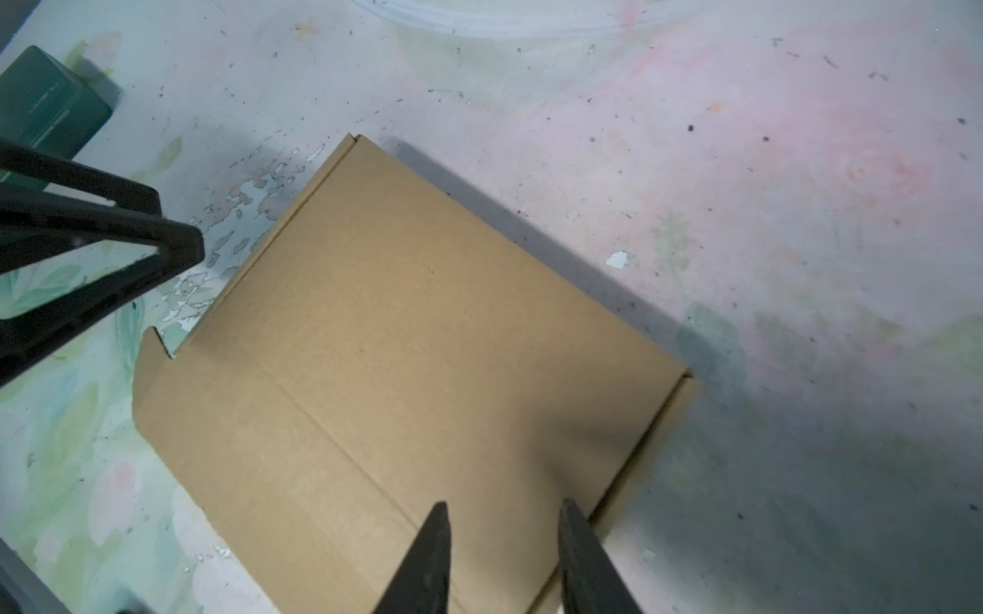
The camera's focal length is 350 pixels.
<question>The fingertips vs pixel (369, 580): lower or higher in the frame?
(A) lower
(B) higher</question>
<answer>B</answer>
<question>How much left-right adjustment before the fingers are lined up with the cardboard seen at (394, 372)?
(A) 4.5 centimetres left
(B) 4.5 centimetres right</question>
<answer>A</answer>
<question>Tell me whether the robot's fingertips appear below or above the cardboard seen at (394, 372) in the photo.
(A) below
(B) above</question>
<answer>A</answer>
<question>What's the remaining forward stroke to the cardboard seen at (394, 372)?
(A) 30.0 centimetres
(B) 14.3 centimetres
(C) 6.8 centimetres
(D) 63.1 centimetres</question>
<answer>C</answer>
